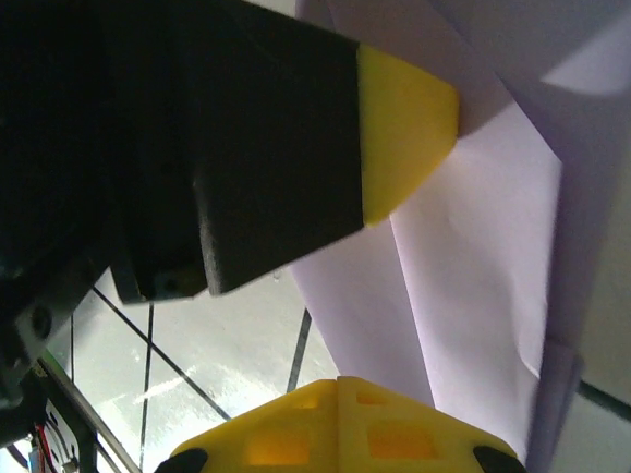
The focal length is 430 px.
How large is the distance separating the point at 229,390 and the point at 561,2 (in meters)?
0.18

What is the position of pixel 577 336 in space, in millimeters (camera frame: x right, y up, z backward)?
(61, -23, -98)

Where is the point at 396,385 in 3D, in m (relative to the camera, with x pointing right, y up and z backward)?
(0.025, -0.047, -0.134)

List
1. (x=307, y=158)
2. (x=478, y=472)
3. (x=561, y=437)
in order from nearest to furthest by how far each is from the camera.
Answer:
1. (x=478, y=472)
2. (x=307, y=158)
3. (x=561, y=437)

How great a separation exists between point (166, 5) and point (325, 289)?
0.10m

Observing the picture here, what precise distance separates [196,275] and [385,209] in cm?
4.1

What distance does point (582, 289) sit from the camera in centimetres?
9.6

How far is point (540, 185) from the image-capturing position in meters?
0.10

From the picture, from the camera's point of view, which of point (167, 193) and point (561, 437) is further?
point (561, 437)

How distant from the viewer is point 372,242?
0.432ft

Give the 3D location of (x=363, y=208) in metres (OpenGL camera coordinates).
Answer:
(0.010, 0.006, -0.086)

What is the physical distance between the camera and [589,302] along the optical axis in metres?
0.10

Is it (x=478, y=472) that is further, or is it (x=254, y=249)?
(x=254, y=249)

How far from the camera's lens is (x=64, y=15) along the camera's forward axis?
70mm

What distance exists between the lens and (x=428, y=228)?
0.12 metres

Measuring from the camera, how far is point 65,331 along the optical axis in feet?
1.05

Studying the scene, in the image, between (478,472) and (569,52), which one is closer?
(478,472)

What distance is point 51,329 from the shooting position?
0.07m

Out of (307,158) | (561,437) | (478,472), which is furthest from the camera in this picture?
(561,437)

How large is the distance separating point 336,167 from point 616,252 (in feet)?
0.21

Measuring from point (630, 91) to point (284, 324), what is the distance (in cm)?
12.5

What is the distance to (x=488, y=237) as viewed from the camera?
0.11 metres

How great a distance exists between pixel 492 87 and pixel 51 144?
93mm
